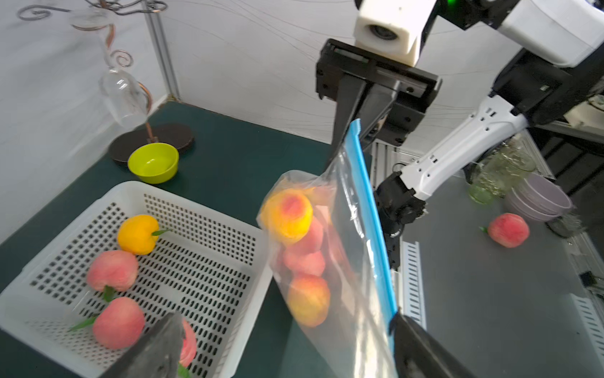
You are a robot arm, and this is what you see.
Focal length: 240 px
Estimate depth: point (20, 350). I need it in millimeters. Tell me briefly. The distance from the camera to point (20, 350) is 360 mm.
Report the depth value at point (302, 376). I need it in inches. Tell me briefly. The distance from the camera to point (302, 376) is 15.8 in.
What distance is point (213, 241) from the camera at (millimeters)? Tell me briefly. Measured from the camera, point (213, 241) is 484 mm away.
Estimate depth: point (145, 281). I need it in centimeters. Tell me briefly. The distance from the camera to point (145, 281) is 45.0 cm.
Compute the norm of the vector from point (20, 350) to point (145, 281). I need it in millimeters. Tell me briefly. From point (20, 350) to point (145, 281) it is 190 mm.
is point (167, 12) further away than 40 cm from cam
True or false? True
